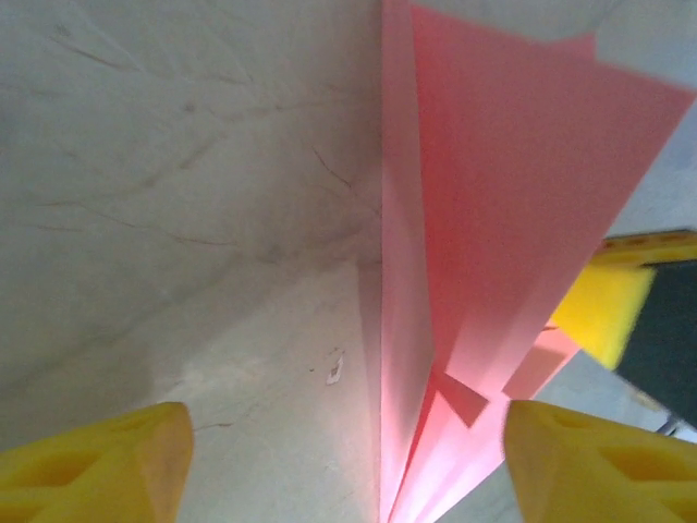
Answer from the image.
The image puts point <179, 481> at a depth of 88 millimeters.
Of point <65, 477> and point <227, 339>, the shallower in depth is point <65, 477>.
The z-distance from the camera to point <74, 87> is 79 millimeters.
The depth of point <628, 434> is 73 millimeters.
